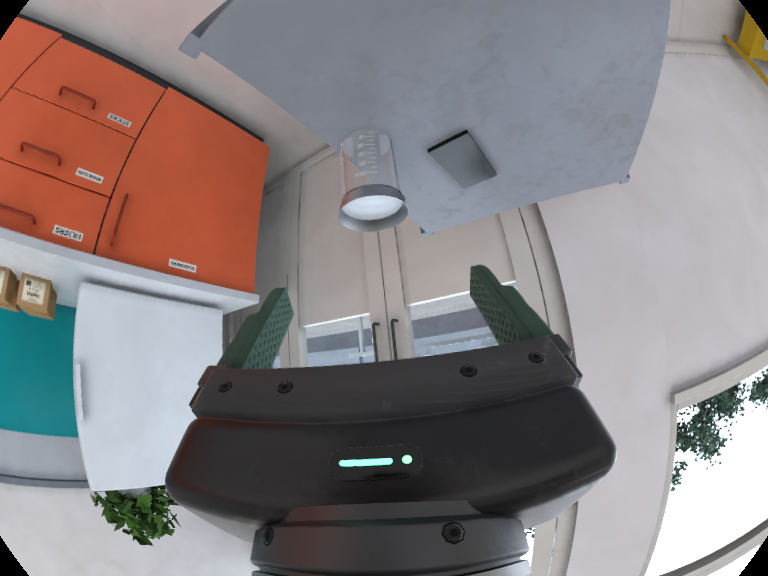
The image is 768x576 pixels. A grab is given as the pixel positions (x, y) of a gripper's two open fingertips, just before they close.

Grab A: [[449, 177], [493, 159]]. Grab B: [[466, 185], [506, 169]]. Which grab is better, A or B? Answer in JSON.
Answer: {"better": "A", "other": "slips"}

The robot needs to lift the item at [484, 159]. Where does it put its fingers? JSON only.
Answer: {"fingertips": [[440, 172], [490, 149]]}

